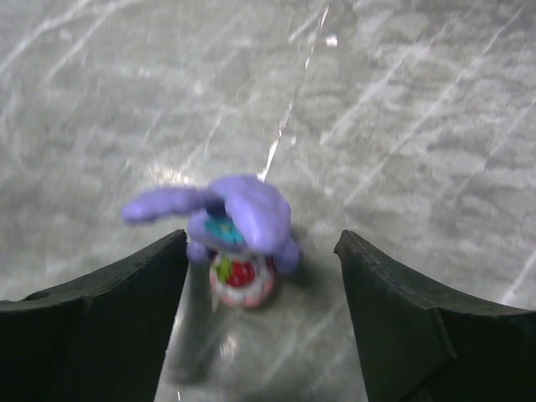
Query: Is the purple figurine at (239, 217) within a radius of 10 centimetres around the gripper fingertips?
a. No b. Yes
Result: b.
